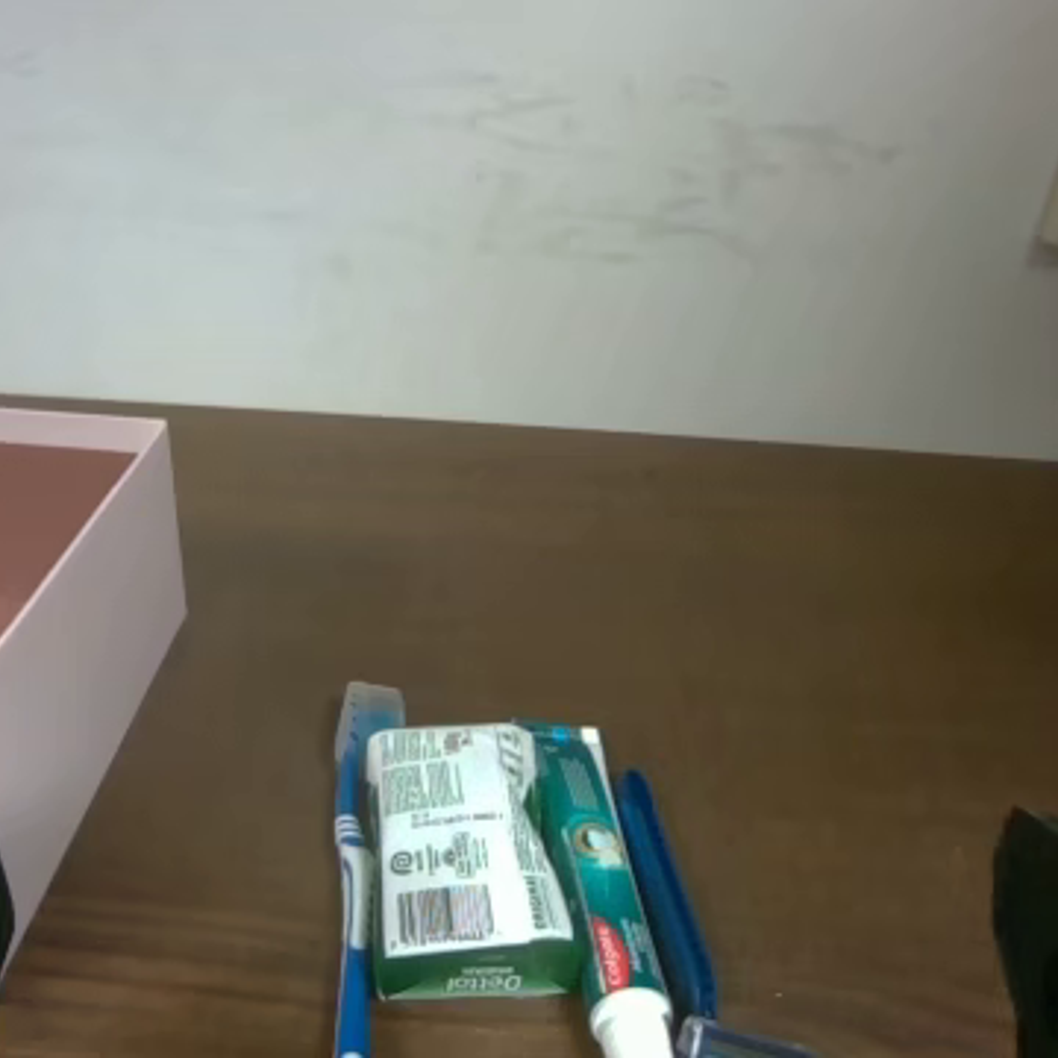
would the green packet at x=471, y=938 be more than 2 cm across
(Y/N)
Y
